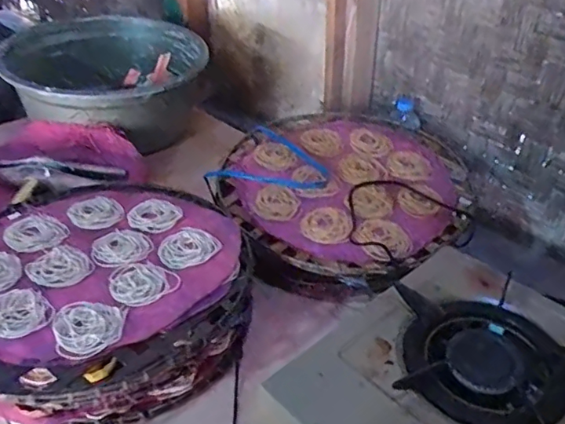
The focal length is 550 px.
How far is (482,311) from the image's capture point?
64.4cm

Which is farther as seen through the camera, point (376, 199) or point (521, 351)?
point (376, 199)

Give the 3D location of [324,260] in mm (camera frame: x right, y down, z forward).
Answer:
(61, 70, 788)

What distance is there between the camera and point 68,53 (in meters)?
1.526

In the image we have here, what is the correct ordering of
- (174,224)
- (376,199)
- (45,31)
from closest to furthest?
(174,224) < (376,199) < (45,31)

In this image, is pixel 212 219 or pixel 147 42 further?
pixel 147 42

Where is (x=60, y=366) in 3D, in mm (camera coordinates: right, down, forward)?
(-242, 168, 593)

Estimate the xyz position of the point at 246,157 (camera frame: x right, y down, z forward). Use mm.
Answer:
(-65, -97, 974)

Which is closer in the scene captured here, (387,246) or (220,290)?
(220,290)

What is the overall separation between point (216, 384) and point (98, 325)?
6.68 inches

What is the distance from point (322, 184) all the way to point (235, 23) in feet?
2.413

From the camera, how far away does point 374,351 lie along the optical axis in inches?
23.40

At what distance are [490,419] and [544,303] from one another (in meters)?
0.223

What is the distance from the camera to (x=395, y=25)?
3.490 ft

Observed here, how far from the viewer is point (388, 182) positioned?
36.41 inches

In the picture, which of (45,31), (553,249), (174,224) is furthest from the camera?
(45,31)

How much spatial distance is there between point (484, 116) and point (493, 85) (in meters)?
0.063

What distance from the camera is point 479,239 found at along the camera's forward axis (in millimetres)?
1057

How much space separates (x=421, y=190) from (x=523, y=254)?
27.9cm

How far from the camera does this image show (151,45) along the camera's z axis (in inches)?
58.54

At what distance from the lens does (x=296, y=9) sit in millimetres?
1260

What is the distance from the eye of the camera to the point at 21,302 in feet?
2.135

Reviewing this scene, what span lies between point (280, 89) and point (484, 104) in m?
0.630
